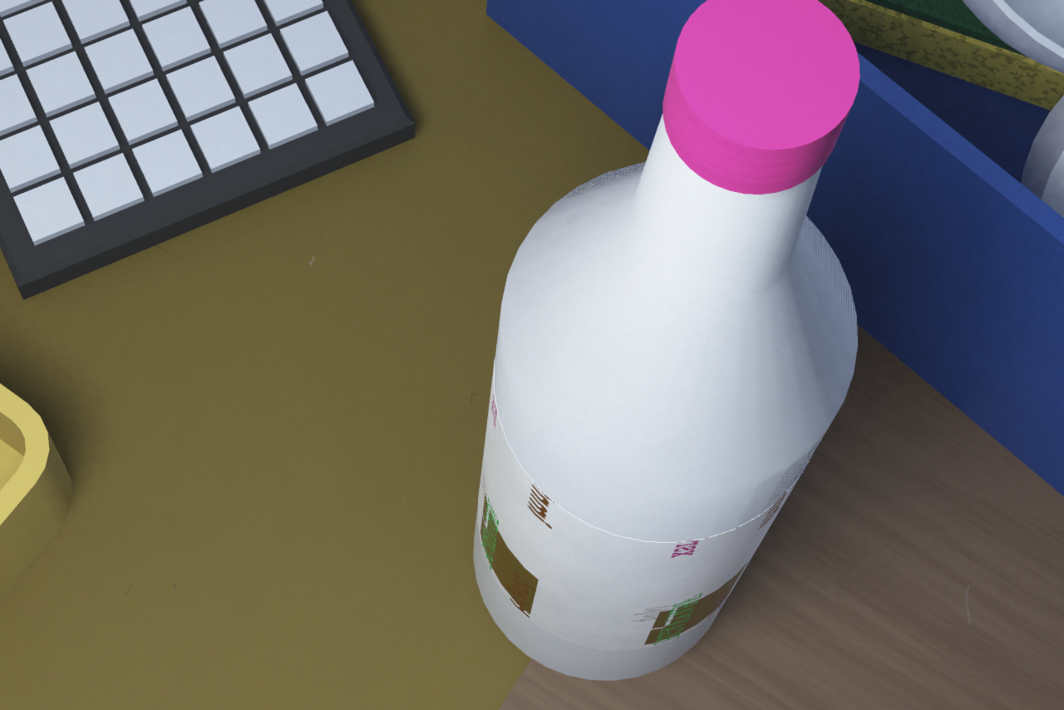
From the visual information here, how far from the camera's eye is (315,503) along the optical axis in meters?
0.625

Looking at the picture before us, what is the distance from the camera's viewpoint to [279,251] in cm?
65.2

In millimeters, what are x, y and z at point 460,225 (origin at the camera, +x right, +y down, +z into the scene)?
(-22, -40, 658)

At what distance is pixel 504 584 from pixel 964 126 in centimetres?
22.4

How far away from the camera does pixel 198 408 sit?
0.633m

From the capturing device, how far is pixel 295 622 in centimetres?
61.2

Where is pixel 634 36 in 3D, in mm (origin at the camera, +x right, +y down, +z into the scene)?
(30, -93, 620)

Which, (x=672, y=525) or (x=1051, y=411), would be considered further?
(x=1051, y=411)

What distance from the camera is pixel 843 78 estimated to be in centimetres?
34.2

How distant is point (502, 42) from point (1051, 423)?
0.693ft

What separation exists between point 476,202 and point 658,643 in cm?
16.2

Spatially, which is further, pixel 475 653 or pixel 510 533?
pixel 475 653

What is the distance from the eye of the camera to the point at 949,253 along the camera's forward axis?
58.0 centimetres

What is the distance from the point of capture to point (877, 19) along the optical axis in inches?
26.22

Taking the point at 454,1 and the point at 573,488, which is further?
the point at 454,1

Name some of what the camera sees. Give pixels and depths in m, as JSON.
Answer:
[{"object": "bottle", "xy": [670, 354], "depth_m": 0.407}]

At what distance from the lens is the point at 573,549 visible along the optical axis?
0.493 metres

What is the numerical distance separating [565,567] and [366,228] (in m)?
0.182
